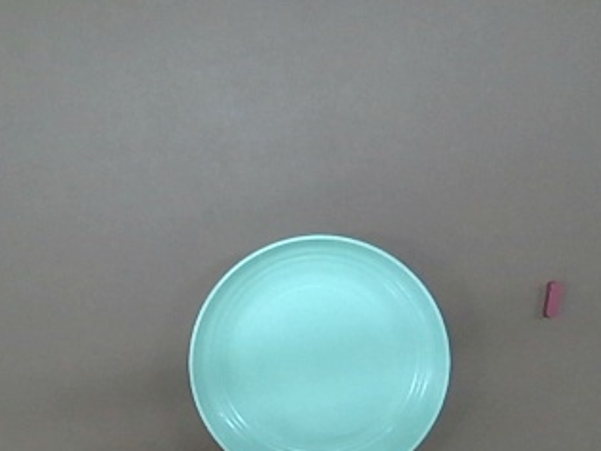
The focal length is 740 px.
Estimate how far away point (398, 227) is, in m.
0.572
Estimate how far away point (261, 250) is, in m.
0.574
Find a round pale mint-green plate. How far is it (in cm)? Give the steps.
Location: (322, 347)
Endpoints: (191, 362), (449, 362)
Size in the image = 449 - 191 = 258 px
True size: about 19.7 cm
Distance = focal length * true size / size in the image = 740 * 19.7 / 258 = 56.5 cm
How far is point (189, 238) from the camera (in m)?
0.574
